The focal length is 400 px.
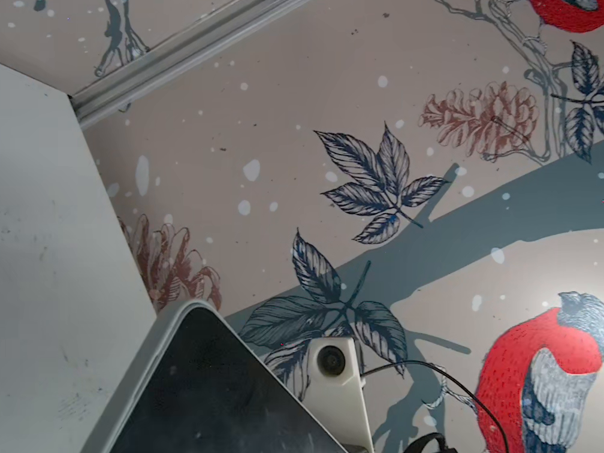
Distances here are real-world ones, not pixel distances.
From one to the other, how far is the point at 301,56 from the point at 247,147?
0.546ft

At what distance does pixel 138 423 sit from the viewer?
114 mm

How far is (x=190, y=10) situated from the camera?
651mm

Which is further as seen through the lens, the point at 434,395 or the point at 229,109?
the point at 229,109

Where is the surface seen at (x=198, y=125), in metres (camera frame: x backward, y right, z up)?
(-0.713, -0.184, 0.165)

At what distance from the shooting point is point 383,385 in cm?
66.7

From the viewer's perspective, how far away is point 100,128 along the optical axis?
74.0 centimetres

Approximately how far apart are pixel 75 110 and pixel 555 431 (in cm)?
94.9

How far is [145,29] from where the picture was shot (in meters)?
0.65

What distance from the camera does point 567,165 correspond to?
63.1 centimetres

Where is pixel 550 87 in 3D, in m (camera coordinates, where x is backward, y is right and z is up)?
(-0.636, 0.373, 0.194)

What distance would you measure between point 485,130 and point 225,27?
0.45 meters

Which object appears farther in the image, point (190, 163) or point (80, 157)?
point (190, 163)

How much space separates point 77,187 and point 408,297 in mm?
537

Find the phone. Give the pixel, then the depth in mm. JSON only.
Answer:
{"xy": [223, 444], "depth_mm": 142}

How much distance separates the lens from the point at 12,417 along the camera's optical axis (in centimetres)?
34.8

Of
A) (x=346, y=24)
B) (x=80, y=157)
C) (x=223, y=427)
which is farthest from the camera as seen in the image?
(x=346, y=24)

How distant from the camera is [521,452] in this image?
2.140ft
